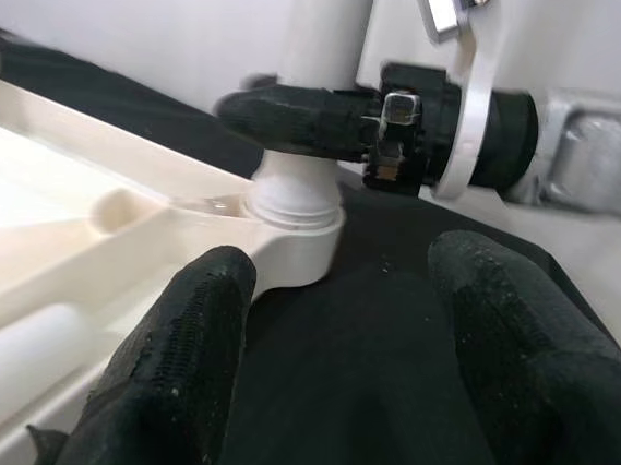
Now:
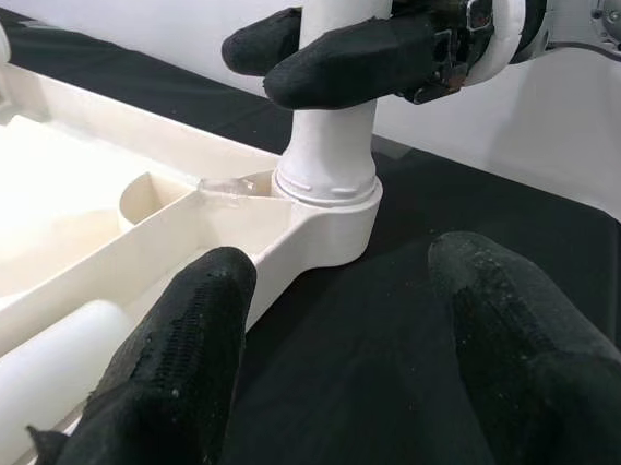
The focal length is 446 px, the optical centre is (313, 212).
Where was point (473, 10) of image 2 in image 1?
moved
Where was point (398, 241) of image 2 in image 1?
[357, 267]
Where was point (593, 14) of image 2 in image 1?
moved
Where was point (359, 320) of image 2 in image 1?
[316, 337]
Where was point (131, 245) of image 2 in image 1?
[103, 254]
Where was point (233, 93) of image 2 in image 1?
[207, 119]
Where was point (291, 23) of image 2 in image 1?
moved
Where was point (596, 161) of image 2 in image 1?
hidden
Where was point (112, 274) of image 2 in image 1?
[83, 280]
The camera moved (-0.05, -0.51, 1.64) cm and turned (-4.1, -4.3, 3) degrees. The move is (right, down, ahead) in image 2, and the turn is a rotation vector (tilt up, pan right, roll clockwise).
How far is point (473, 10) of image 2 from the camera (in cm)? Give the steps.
Same point in image 1: it moved, so can't triangulate
Depth: about 17.2 cm
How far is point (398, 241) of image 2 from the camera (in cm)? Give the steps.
Same point in image 1: (357, 267)
Lens distortion: small
Without the rotation = (357, 267) rotated by (4.1, 4.3, -3) degrees = (393, 232)
Parallax in y = 232 - 241 = -9 px, too small to triangulate
Depth: about 26.9 cm
